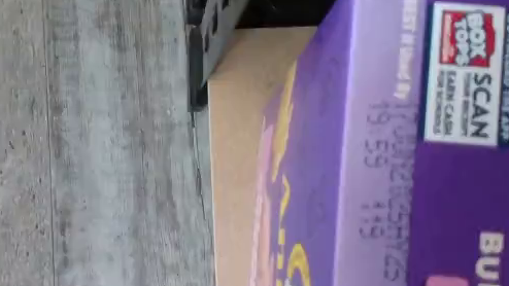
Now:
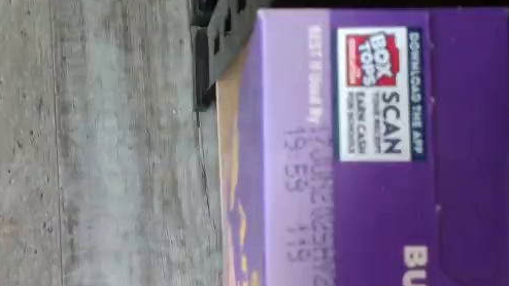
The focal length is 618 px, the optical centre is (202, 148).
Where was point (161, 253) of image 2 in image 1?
[154, 256]
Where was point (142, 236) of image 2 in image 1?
[136, 238]
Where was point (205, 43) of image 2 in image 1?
[199, 42]
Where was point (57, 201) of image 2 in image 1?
[49, 202]
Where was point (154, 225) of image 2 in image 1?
[147, 227]
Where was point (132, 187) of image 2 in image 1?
[125, 189]
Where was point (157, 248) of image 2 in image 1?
[150, 250]
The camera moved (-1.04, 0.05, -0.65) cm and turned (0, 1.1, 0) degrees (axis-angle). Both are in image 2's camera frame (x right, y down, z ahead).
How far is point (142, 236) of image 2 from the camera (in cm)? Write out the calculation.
In image 1: (136, 238)
Lens distortion: small
With the camera's turn undone = (136, 238) rotated by (0, -1.1, 0) degrees = (124, 238)
Parallax in x = 124 - 142 = -18 px
Pixels from centre = 124 - 202 = -78 px
Depth = (focal length · move right - pixels from centre · move ahead) / parallax = (618 · (-1.04) - (-78) · (-0.65)) / (-18) = (-642.72 - 50.7) / (-18) = -693.42 / (-18) = 38.5 cm
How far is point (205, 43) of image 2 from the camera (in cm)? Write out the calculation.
In image 1: (199, 42)
Lens distortion: small
With the camera's turn undone = (199, 42) rotated by (0, -1.1, 0) degrees = (187, 42)
Parallax in x = 187 - 205 = -18 px
Pixels from centre = 187 - 202 = -15 px
Depth = (focal length · move right - pixels from centre · move ahead) / parallax = (618 · (-1.04) - (-15) · (-0.65)) / (-18) = (-642.72 - 9.75) / (-18) = -652.47 / (-18) = 36.2 cm
